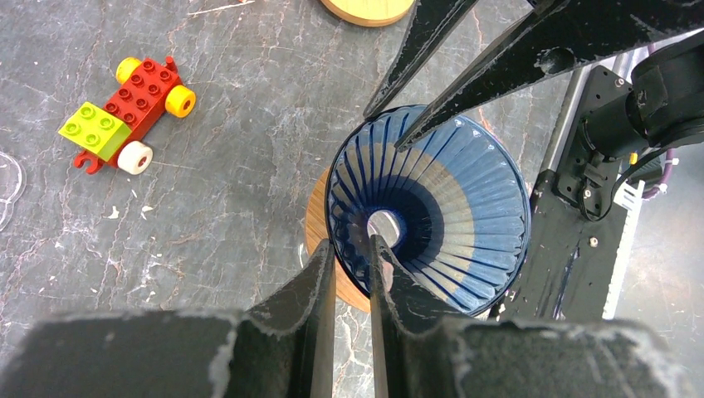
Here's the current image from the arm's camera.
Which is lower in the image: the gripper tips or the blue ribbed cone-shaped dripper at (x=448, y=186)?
the gripper tips

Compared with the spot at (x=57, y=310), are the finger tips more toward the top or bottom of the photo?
top

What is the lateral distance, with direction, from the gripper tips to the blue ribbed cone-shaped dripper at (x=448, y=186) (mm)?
right by 52

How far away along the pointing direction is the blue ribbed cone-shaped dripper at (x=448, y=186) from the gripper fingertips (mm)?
49

